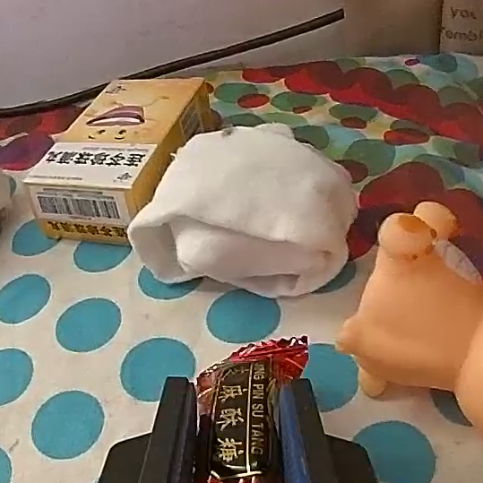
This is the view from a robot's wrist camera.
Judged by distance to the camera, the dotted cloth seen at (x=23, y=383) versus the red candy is farther.
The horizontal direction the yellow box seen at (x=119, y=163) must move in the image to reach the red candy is right.
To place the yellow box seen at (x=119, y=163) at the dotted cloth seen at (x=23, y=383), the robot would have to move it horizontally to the left in the image.
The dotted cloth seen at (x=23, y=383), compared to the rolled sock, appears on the left side in the image.
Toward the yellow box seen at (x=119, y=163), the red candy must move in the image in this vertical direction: up.
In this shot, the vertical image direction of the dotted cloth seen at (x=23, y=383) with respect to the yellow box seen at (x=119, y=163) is down.
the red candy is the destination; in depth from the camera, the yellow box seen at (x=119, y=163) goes closer
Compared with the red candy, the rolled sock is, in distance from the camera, farther.
